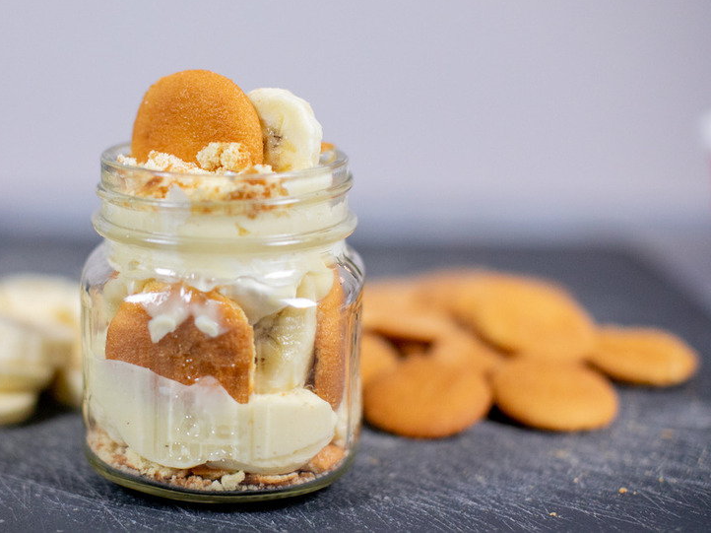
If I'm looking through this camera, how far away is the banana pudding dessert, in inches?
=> About 15.1 inches.
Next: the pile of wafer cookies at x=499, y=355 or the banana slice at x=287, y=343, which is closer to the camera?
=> The banana slice.
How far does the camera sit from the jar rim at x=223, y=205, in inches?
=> About 15.0 inches.
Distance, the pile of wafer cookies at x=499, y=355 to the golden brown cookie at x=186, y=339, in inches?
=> About 7.2 inches.
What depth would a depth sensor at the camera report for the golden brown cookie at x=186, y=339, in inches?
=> About 15.1 inches.
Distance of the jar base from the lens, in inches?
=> About 15.6 inches.
